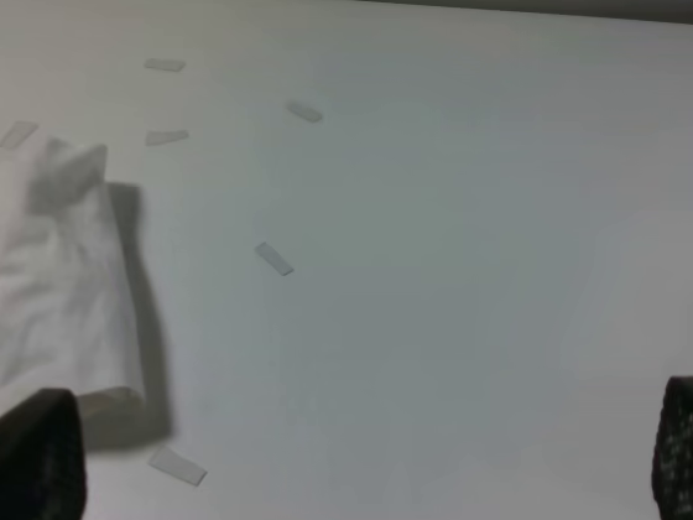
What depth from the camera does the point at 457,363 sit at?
0.414m

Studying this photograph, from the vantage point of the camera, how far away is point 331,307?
0.440 metres

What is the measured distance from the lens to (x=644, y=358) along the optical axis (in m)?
0.415

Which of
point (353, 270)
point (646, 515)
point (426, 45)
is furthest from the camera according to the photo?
point (426, 45)

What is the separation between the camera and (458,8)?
0.652 meters

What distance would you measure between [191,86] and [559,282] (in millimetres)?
321

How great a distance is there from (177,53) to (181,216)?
18.8 centimetres

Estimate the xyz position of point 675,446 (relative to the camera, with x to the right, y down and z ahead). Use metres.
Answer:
(0.050, 0.028, 0.115)

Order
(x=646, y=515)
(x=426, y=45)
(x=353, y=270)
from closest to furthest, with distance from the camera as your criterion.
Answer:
(x=646, y=515) → (x=353, y=270) → (x=426, y=45)

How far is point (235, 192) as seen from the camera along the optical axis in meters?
0.505

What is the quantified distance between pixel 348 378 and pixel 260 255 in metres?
0.105

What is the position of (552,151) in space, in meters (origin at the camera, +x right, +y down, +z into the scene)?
(0.145, -0.076, 0.527)

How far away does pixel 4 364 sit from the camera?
1.188 feet

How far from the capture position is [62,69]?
1.964 ft

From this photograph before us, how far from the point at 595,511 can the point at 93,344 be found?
0.844ft

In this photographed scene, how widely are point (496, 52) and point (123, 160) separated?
0.307 metres

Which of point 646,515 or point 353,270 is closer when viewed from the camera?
point 646,515

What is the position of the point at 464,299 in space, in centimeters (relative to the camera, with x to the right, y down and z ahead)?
(7.0, 2.3, 44.3)

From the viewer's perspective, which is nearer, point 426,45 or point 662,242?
point 662,242

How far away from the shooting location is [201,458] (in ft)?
1.250

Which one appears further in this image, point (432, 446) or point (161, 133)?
point (161, 133)

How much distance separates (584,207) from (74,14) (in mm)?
461

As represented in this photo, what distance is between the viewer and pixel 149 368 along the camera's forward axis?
0.415m
